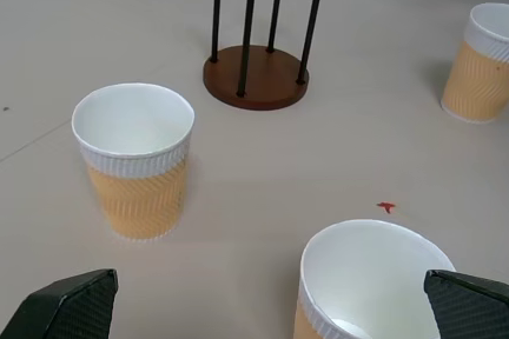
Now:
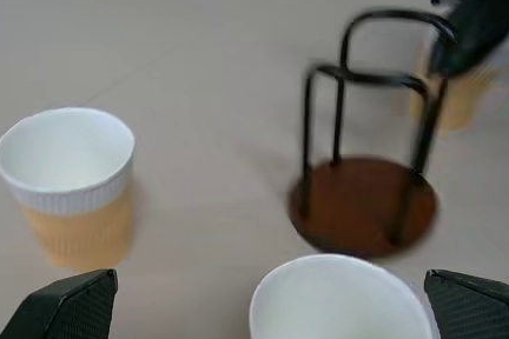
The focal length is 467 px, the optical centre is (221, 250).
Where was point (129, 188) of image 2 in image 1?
[185, 158]
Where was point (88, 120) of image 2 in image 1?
[152, 95]
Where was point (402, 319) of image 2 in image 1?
hidden
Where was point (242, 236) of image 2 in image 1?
[284, 210]
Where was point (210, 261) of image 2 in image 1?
[254, 232]
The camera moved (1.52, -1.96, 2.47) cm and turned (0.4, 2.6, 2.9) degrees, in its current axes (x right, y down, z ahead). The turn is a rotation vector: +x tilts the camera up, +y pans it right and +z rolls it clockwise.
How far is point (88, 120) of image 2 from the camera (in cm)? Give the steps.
Same point in image 1: (152, 95)
Lens distortion: small
Corrected for the turn = (152, 95) rotated by (-0.4, -2.6, -2.9) degrees = (123, 102)
Disparity in x = 123 - 88 = 35 px
Pixels from centre = 123 - 221 = -98 px
Depth = (focal length * move right - pixels from centre * move ahead) / disparity = (467 * 1.52 - (-98) * 2.47) / 35 = (709.84 - (-242.06)) / 35 = 951.9 / 35 = 27.2 cm
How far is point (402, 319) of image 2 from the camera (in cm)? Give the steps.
Same point in image 1: hidden, so can't triangulate
Estimated depth ≈ 20.1 cm
